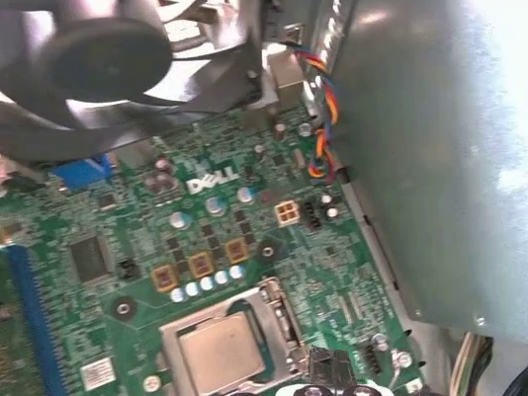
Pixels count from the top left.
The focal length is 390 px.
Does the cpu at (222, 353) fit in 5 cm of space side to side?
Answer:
Yes.
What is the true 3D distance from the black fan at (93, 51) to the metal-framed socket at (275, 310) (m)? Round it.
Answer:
Around 0.13 m.
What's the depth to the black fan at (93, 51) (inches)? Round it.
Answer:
Looks like 4 in.
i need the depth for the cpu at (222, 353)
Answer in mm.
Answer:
Around 184 mm.
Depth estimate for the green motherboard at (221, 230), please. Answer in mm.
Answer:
It's roughly 203 mm from the lens.
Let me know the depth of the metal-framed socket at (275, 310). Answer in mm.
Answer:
I'd say 191 mm.
